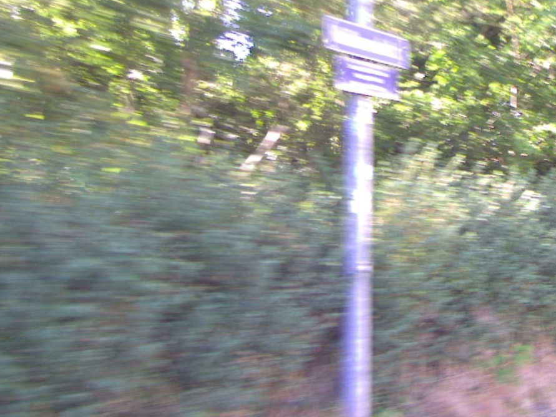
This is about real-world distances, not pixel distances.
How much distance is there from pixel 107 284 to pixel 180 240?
53 centimetres

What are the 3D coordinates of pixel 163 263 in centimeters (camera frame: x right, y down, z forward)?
(-60, 28, 334)

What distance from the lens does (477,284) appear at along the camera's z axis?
496 centimetres

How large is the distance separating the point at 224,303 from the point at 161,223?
620 millimetres

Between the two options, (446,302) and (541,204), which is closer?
(446,302)

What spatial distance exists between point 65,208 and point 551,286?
3.87 meters

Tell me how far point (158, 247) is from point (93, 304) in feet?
1.44

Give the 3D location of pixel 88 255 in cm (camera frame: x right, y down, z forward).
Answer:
(-93, 23, 316)

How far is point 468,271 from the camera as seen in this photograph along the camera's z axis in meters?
4.75

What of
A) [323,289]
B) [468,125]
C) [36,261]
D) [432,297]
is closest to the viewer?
[36,261]

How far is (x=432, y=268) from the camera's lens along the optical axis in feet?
15.7

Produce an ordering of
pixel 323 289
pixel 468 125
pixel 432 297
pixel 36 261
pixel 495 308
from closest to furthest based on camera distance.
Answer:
1. pixel 36 261
2. pixel 323 289
3. pixel 432 297
4. pixel 495 308
5. pixel 468 125

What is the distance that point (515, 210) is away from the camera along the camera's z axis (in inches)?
201

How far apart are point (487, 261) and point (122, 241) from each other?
294 centimetres

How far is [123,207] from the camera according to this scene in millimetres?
3562

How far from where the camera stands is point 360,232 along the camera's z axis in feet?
13.2

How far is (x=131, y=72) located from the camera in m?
4.99

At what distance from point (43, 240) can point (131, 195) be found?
63cm

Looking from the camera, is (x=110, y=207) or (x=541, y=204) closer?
(x=110, y=207)

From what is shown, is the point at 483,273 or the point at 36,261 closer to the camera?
the point at 36,261

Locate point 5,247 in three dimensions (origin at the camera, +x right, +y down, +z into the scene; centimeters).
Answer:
(-126, 18, 301)

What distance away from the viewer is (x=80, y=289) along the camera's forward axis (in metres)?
3.18

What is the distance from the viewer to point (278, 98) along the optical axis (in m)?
6.54
